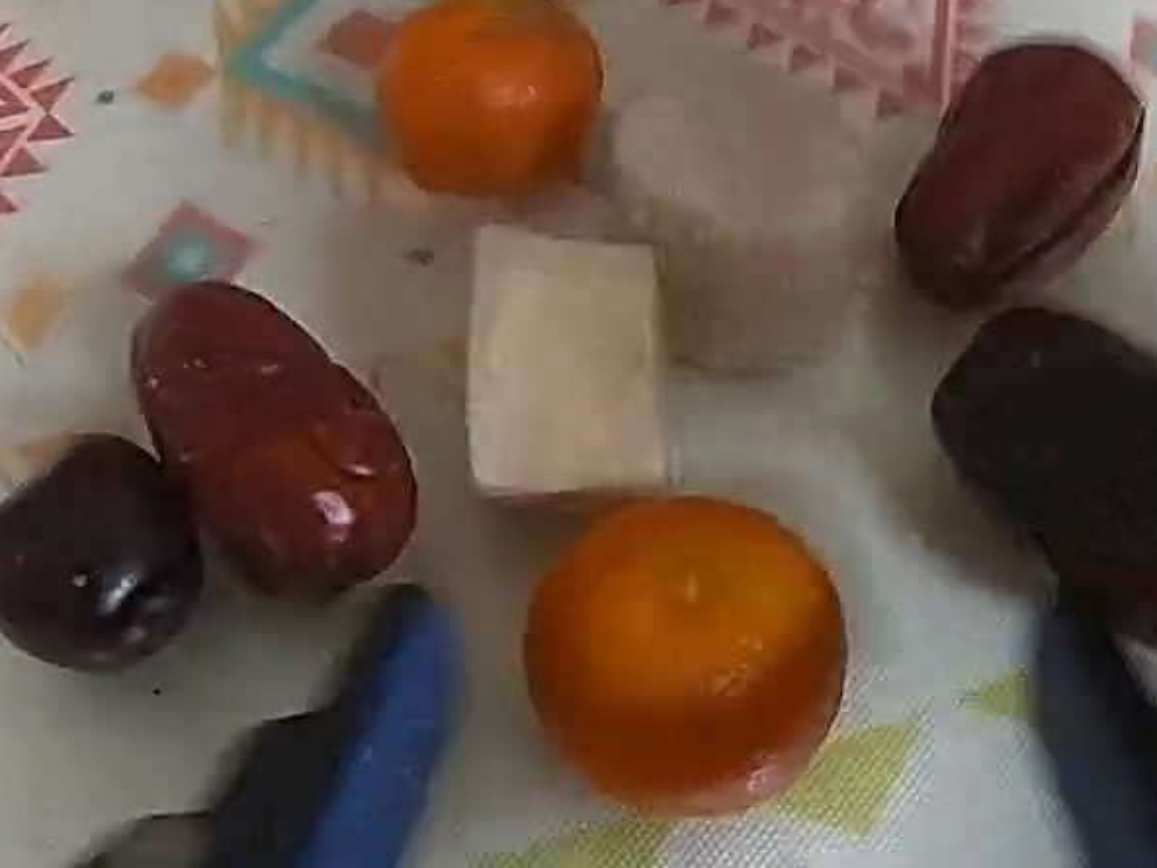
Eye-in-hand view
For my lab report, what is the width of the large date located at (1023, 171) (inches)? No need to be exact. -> ~1 inch
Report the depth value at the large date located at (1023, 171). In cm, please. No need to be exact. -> ~16 centimeters
